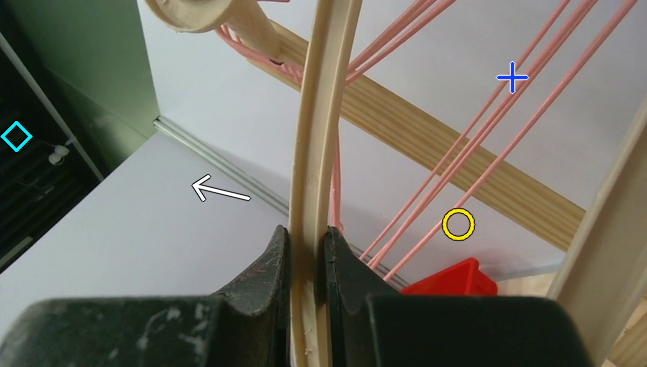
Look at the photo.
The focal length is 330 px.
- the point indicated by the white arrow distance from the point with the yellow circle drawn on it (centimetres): 73.3
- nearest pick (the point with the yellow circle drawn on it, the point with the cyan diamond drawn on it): point with the yellow circle drawn on it
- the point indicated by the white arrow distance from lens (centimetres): 97.9
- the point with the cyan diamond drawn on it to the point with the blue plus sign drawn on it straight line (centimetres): 267.0
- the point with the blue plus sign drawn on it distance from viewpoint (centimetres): 40.3
